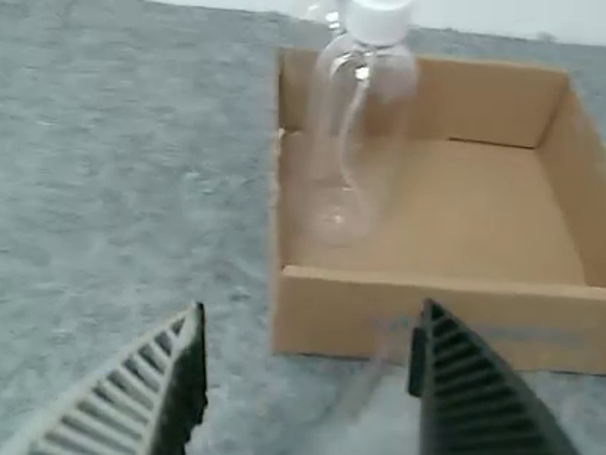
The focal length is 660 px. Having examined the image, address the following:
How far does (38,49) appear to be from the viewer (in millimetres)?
384

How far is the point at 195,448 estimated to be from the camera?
0.238m

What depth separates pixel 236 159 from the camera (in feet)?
1.117

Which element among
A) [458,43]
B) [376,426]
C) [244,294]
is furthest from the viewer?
[458,43]

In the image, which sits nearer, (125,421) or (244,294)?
(125,421)

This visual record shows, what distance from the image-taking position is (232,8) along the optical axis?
1.461ft

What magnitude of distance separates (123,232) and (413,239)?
0.135m

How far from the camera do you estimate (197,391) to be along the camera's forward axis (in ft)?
0.393

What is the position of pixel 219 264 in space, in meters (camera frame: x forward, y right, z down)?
(0.294, -0.037, 0.017)

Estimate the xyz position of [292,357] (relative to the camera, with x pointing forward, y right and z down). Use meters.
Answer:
(0.267, -0.004, 0.052)

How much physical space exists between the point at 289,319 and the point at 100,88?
0.196m

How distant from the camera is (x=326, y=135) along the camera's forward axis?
28.8cm

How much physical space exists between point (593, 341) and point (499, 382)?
0.597 feet

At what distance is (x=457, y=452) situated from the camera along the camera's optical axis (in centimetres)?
8.7

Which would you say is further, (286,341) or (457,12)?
(457,12)

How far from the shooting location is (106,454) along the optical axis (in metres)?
0.088

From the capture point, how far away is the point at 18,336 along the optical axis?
0.850 ft

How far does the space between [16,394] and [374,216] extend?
17.4 centimetres

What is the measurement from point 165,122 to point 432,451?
29.4 centimetres

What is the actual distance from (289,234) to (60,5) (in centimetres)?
23.3

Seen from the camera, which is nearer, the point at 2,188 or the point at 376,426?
the point at 376,426

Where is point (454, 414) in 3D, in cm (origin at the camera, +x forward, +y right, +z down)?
(9.3, 2.1, 2.6)

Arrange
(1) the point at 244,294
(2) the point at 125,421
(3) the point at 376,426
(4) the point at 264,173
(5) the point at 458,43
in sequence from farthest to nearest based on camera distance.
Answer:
(5) the point at 458,43, (4) the point at 264,173, (1) the point at 244,294, (3) the point at 376,426, (2) the point at 125,421
